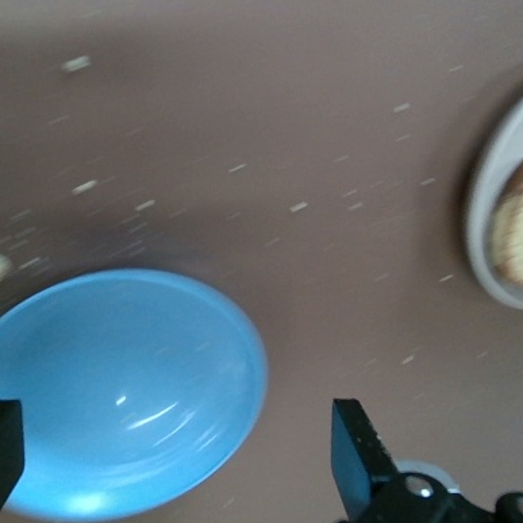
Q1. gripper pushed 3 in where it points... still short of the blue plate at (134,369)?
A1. yes

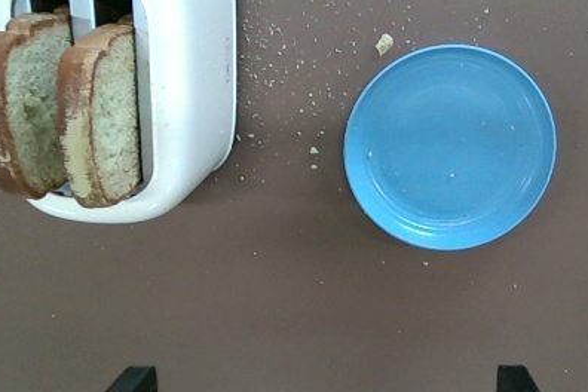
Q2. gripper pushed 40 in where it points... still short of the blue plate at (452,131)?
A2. no

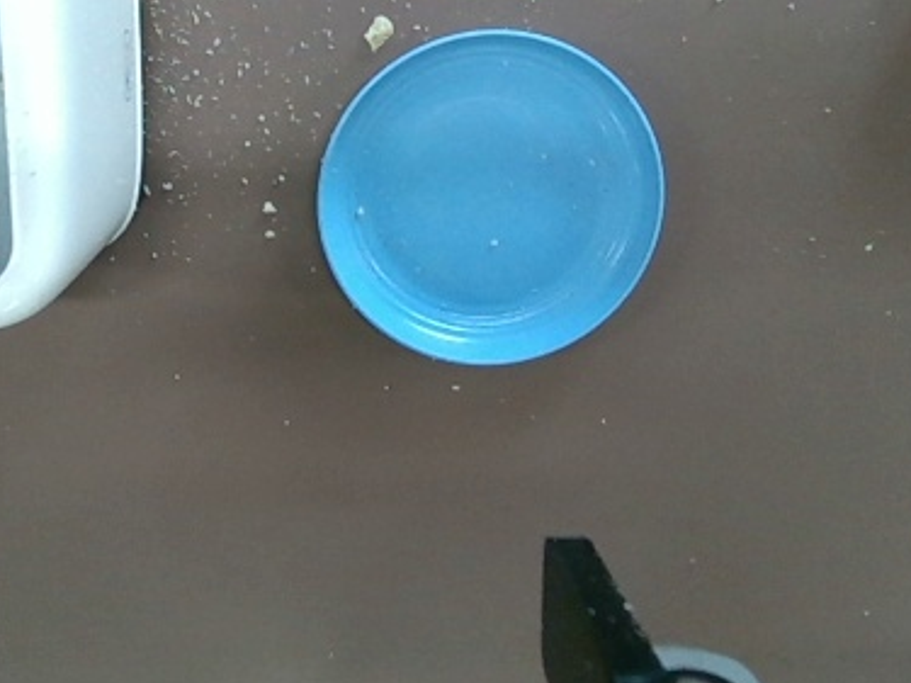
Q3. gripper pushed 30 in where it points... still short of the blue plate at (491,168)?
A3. no

